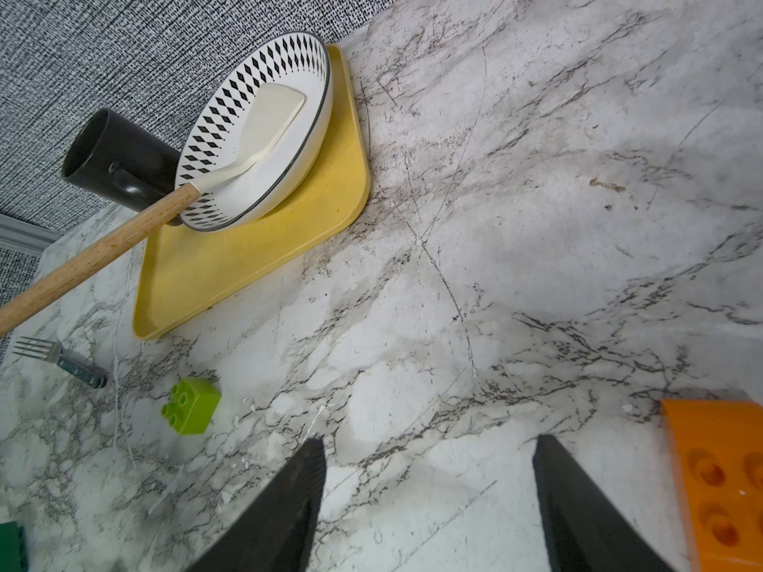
In the photo, the wooden-handled spatula at pixel (277,104) is found to the left of the gripper.
In the photo, the wooden handle at pixel (125,237) is found to the left of the gripper.
In the photo, the yellow plastic tray at pixel (198,267) is found to the left of the gripper.
The end-effector-frame vertical offset from the gripper line to the wooden-handled spatula at pixel (277,104) comes out to 3.5 inches up.
Along the tool axis, the yellow plastic tray at pixel (198,267) sits beyond the tool tip by 9.8 inches.
To be level with the wooden-handled spatula at pixel (277,104), the gripper must still advance 12.7 inches.
